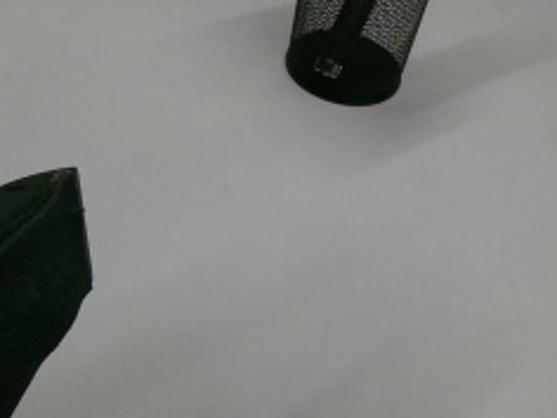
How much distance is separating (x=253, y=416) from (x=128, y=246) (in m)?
0.097

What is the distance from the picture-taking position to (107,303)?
22.5cm

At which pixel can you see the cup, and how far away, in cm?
(371, 12), 28.6 cm

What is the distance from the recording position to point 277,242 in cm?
25.7

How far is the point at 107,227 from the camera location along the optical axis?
0.250 meters

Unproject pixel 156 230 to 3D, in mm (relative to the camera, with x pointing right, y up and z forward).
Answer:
(-58, -10, 252)

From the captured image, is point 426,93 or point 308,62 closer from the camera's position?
point 308,62

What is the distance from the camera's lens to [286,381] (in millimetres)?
213

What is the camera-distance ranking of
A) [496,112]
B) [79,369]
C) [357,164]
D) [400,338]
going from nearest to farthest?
[79,369] → [400,338] → [357,164] → [496,112]

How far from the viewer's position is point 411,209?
283 millimetres

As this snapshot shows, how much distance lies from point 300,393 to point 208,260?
0.074 metres

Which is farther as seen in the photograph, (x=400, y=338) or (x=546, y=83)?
(x=546, y=83)

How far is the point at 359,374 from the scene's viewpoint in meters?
0.218

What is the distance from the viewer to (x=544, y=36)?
17.20 inches

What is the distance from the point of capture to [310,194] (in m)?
0.281

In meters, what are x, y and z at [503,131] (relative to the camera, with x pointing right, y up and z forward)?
(0.155, 0.053, 0.341)

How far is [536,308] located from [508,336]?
0.026 metres

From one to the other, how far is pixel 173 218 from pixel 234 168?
48 mm
